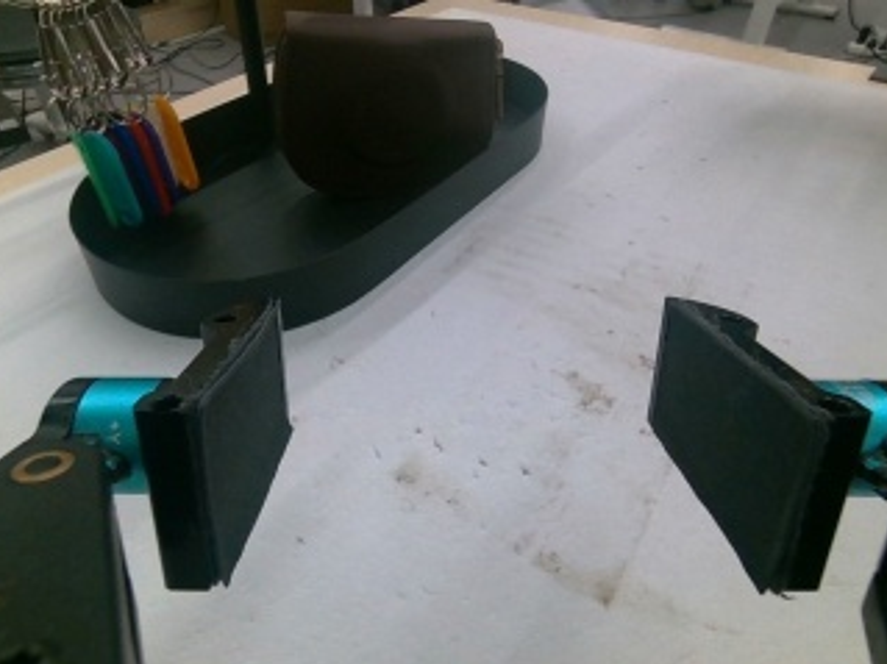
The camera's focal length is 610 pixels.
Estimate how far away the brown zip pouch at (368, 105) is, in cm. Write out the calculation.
Actual size ~ 11.5 cm
Opposite edges: (276, 105), (501, 105)
Size in pixels = 501 - 276 = 225 px
Depth = focal length * actual size / size in pixels = 610 * 11.5 / 225 = 31.2 cm
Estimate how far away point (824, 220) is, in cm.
31.2
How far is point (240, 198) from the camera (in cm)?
32.9
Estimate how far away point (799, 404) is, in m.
0.07
